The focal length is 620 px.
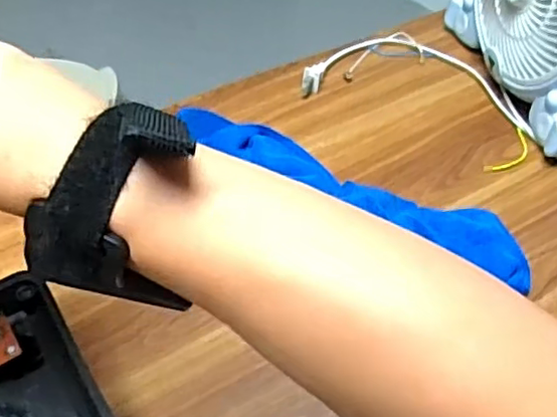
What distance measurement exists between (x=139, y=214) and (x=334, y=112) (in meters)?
0.460

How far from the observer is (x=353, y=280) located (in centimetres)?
20.2

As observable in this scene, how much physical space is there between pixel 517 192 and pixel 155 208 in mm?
448

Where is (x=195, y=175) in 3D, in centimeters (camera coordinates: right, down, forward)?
(-2.7, -1.1, 21.7)

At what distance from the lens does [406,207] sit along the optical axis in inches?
20.49

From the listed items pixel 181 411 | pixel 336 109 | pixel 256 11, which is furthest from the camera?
pixel 256 11

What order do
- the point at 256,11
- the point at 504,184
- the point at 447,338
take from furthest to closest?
the point at 256,11, the point at 504,184, the point at 447,338

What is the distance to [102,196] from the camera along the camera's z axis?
0.212m

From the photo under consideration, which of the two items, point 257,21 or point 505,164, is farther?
point 257,21

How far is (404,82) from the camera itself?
68.3cm

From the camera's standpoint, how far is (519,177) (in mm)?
581

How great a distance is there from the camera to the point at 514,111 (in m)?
0.645

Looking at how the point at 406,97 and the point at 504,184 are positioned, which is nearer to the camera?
the point at 504,184

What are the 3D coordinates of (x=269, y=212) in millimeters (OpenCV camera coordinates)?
(-2, 1, 211)

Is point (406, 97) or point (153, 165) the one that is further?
point (406, 97)

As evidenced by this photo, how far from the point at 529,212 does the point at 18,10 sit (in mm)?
2348

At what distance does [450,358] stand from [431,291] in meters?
0.022

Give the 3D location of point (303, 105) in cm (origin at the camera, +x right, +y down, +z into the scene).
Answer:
(2.8, -11.0, 65.9)

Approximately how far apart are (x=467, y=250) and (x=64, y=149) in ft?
1.179

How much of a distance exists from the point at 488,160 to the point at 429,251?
1.351ft

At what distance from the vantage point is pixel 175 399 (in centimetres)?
45.2

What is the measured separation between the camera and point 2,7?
2.423 m

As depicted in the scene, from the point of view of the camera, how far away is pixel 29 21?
2.482 m
